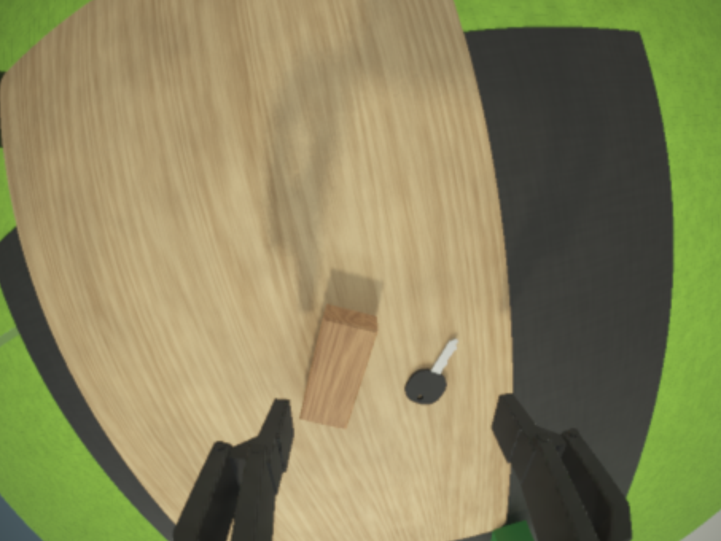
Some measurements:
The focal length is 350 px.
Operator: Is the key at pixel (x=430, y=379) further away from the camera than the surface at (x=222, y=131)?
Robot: yes
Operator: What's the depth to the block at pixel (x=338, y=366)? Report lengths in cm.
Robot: 17.1 centimeters
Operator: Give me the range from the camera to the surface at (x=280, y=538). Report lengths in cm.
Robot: 24.6 centimeters
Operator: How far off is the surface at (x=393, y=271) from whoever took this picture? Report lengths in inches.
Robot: 7.0 inches
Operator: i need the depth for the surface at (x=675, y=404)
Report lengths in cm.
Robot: 123.3 centimeters
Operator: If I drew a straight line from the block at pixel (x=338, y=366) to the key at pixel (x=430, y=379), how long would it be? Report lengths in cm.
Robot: 5.8 centimeters
